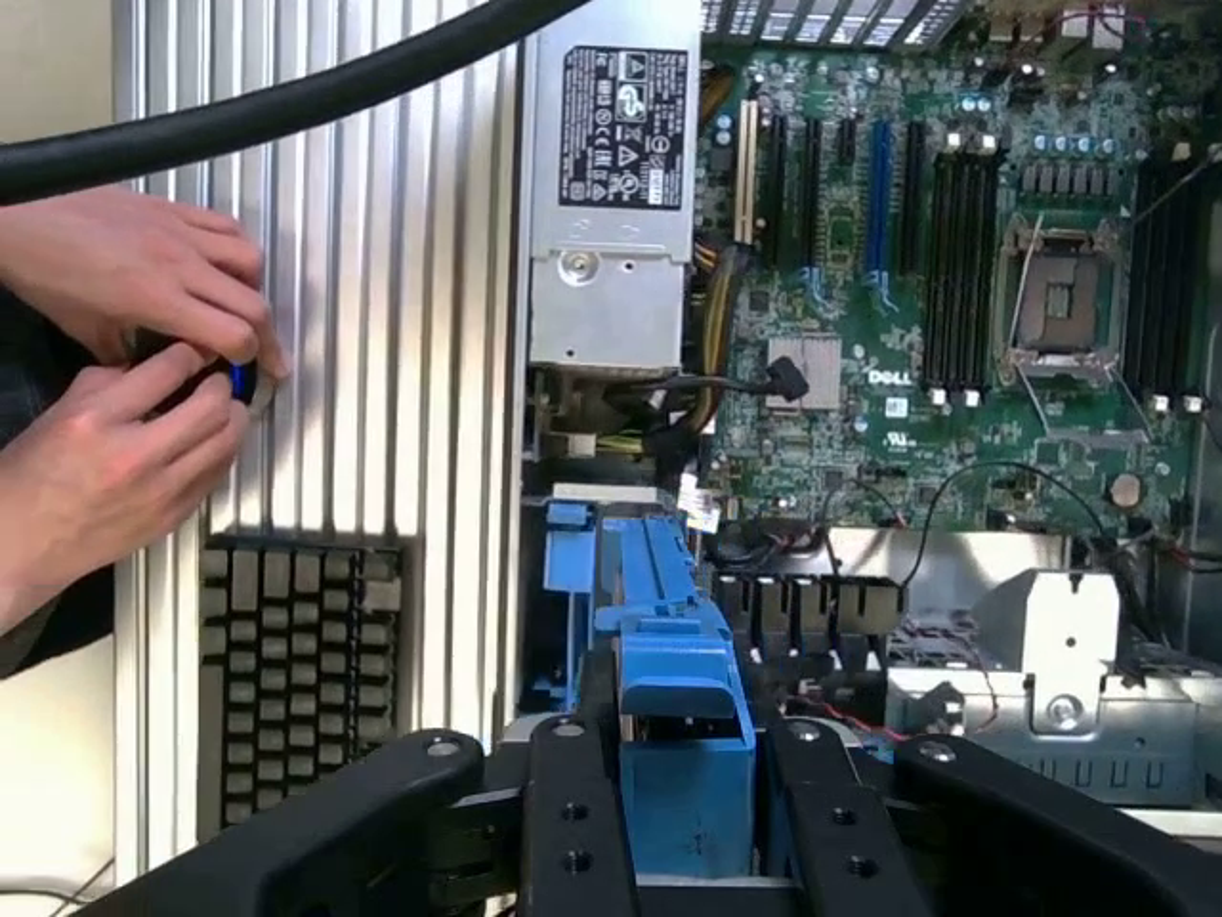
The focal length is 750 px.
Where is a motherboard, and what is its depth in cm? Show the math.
Location: (974, 272)
Edge pixels: (947, 475), (959, 40)
Span in pixels = √((959 - 947)² + (475 - 40)²) = 435 px
Physical span ≈ 26.3 cm
Depth = focal length · physical span / span in pixels = 750 · 26.3 / 435 = 45.3 cm
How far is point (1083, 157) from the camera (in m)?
0.453
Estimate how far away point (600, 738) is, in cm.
10.6
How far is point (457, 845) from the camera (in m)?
0.098
